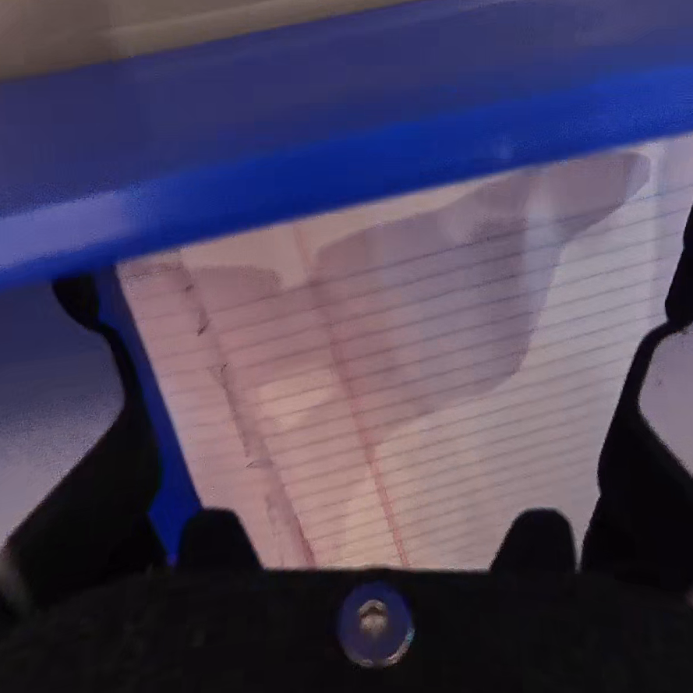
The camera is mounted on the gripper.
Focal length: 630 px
* **the point at <318, 629> distance from the blue bin located at <365, 126>:** 39 mm.
* **depth of the blue bin located at <365, 126>:** 46 mm.
* **the point at <312, 357> distance from lens:** 179 mm.
* **viewer distance to the point at <150, 512>:** 200 mm.
